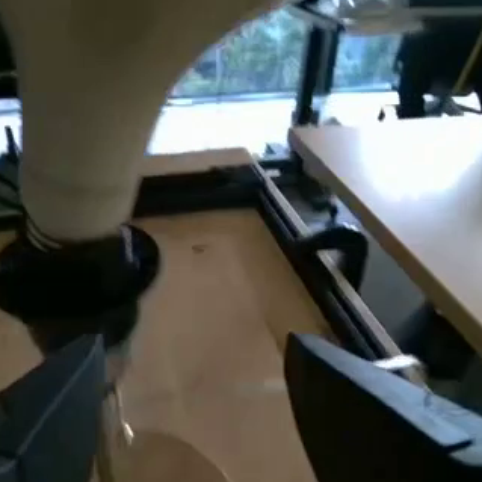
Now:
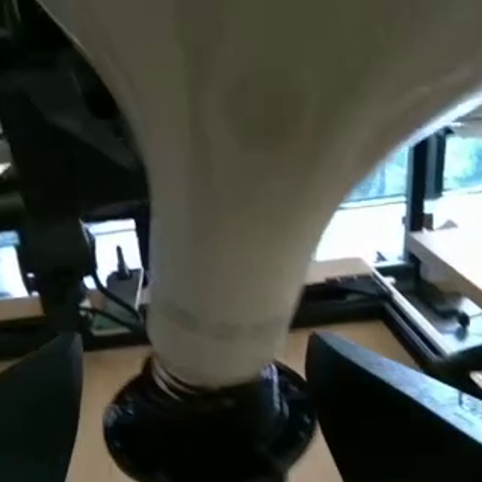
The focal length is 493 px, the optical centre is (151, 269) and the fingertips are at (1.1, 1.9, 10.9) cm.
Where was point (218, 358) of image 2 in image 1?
[76, 216]
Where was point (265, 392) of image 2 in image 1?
[118, 247]
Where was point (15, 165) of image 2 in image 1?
out of view
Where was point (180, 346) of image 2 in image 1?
[45, 206]
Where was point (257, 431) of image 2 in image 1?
[112, 274]
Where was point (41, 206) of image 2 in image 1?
out of view
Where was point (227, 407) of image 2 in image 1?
[86, 257]
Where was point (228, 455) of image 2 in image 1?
[89, 301]
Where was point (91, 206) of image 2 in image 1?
out of view
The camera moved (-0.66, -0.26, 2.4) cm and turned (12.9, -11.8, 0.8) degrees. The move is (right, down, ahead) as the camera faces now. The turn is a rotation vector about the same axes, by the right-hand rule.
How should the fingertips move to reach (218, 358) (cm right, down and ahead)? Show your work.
Match in image 1: (76, 216)
Lens distortion: small
Corrected for the turn = (76, 216) rotated by (-12.9, 11.8, -0.8) degrees = (179, 328)
Disparity in x = 179 - 218 = -39 px
Pixels from centre = 179 - 151 = 28 px
Depth = (focal length * move right - pixels from centre * move ahead) / disparity = (493 * (-0.66) - 28 * 2.4) / (-39) = (-325.38 - 67.2) / (-39) = -392.58 / (-39) = 10.1 cm
Right of the camera = (x - centre x) * depth / focal length = (218 - 151) * 10.1 / 493 = 1.4 cm
Down from the camera = (y - centre y) * depth / focal length = (358 - 269) * 10.1 / 493 = 1.8 cm
From the fingertips = (right, down, depth) - fingertips = (1.4, 1.8, 10.1) - (1.1, 1.9, 10.9) = (0.3, -0.1, -0.8) cm
Between the fingers? yes
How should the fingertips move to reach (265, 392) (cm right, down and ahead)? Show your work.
Match in image 1: (118, 247)
Lens distortion: small
Corrected for the turn = (118, 247) rotated by (-12.9, 11.8, -0.8) degrees = (221, 359)
Disparity in x = 221 - 265 = -44 px
Pixels from centre = 221 - 151 = 70 px
Depth = (focal length * move right - pixels from centre * move ahead) / disparity = (493 * (-0.66) - 70 * 2.4) / (-44) = (-325.38 - 168) / (-44) = -493.38 / (-44) = 11.2 cm
Right of the camera = (x - centre x) * depth / focal length = (265 - 151) * 11.2 / 493 = 2.6 cm
Down from the camera = (y - centre y) * depth / focal length = (392 - 269) * 11.2 / 493 = 2.8 cm
From the fingertips = (right, down, depth) - fingertips = (2.6, 2.8, 11.2) - (1.1, 1.9, 10.9) = (1.5, 0.9, 0.3) cm
Between the fingers? yes
